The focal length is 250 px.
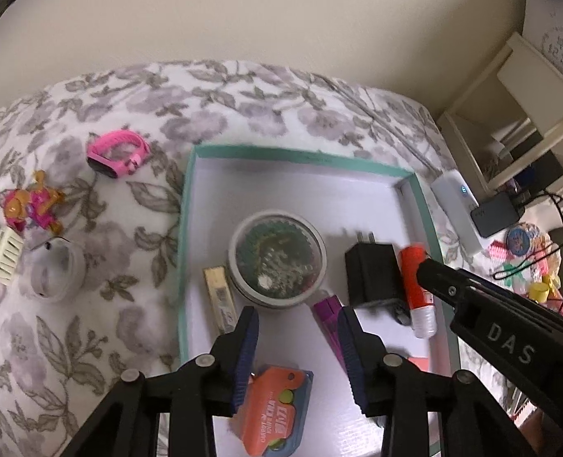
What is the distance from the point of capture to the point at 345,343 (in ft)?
0.322

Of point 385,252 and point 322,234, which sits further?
point 322,234

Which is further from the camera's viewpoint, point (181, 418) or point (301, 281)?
point (301, 281)

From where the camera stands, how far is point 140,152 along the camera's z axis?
0.202 m

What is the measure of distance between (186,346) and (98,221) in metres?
0.135

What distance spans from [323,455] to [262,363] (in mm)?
96

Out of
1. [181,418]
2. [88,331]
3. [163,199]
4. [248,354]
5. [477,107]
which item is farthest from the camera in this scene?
[477,107]

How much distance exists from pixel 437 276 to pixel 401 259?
0.065 metres

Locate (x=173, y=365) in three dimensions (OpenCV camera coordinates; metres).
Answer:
(-0.080, 0.096, 0.151)

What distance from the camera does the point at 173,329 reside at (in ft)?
0.532

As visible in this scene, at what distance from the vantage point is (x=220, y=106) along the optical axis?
262 millimetres

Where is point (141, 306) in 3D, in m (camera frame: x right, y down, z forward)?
(-0.106, 0.056, 0.163)

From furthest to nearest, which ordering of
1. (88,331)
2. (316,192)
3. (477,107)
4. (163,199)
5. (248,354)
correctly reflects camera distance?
(477,107) > (316,192) > (163,199) > (88,331) > (248,354)

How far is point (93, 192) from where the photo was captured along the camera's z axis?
0.618 ft

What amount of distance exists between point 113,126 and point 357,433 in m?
0.385

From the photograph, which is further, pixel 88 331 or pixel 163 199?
pixel 163 199

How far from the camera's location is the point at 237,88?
285 mm

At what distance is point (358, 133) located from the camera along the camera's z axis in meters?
0.296

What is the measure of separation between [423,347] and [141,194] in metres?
0.300

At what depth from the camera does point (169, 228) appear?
0.194 meters

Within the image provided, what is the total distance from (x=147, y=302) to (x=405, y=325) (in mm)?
223

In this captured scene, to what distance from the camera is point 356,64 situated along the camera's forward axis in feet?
1.151

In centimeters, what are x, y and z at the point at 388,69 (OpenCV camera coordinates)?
(18.4, -29.2, 35.8)
